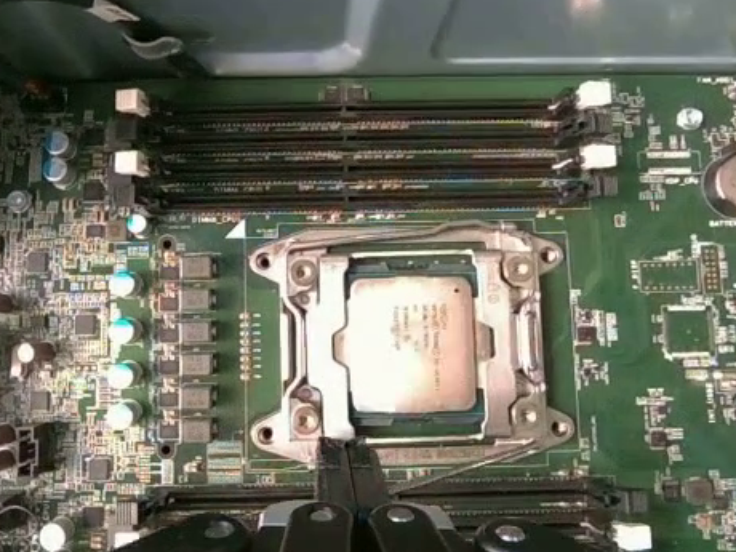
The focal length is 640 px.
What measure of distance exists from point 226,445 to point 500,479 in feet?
0.293

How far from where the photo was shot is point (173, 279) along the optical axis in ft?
0.682

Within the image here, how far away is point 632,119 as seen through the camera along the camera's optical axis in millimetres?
227

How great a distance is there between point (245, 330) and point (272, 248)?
0.094ft

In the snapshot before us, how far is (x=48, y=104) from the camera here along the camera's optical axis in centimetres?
20.8

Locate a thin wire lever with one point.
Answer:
(463, 469)

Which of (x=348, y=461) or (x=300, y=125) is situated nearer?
(x=348, y=461)

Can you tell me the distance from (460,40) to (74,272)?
0.147 meters

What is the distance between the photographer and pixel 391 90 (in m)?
0.220

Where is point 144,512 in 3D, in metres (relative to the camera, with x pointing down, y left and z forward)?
(0.075, 0.071, 0.198)

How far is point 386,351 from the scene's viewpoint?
20.5 centimetres

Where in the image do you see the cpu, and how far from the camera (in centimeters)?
(413, 343), 20.5 centimeters

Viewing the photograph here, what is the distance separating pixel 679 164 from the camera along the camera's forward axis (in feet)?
0.746

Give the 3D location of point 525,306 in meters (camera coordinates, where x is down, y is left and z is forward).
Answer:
(0.010, -0.051, 0.212)

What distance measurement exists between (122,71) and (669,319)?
0.675 ft

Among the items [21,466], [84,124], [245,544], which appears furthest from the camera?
[84,124]

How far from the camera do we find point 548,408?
0.213 m

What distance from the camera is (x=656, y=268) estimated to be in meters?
0.223

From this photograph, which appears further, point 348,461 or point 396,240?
point 396,240
